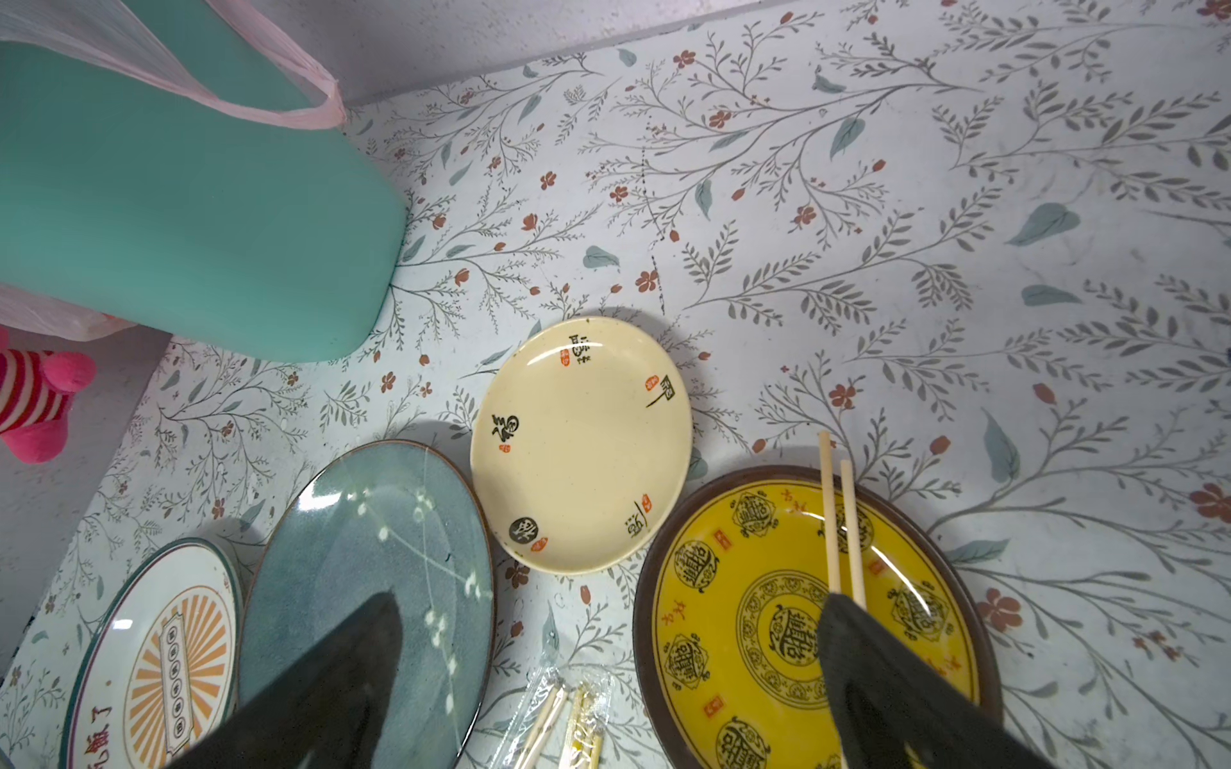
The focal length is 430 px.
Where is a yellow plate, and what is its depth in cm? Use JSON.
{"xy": [701, 599], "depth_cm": 22.9}
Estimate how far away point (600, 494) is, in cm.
26.8
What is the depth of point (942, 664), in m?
0.18
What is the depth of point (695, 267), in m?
0.30
